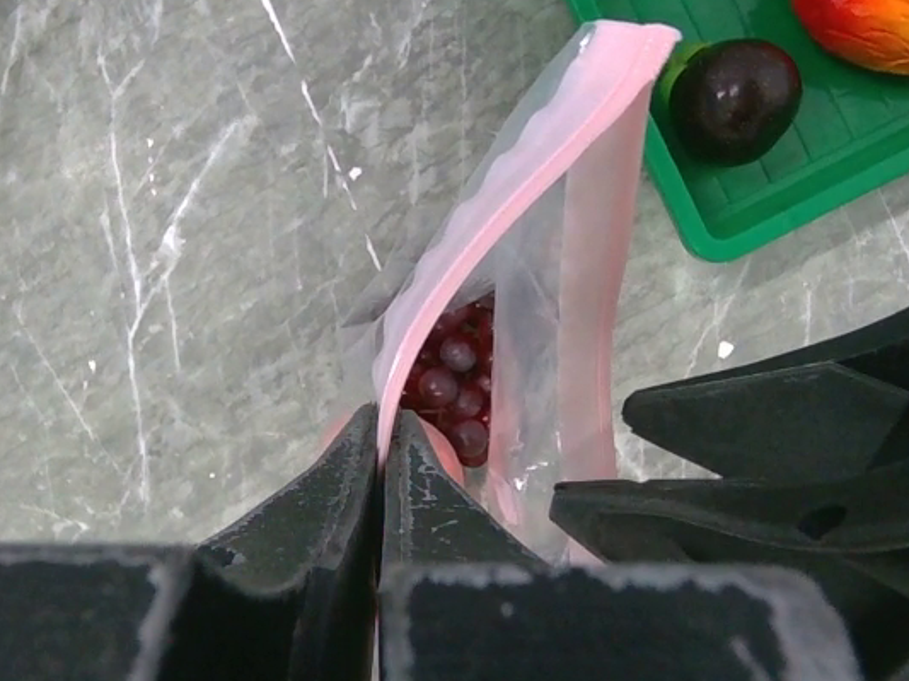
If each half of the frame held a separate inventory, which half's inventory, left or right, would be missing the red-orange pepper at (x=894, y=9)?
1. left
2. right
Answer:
1. left
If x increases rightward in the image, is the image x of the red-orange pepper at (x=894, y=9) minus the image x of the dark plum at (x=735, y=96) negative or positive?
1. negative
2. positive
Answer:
2. positive
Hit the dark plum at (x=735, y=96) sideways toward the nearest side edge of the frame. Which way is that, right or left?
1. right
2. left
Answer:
1. right
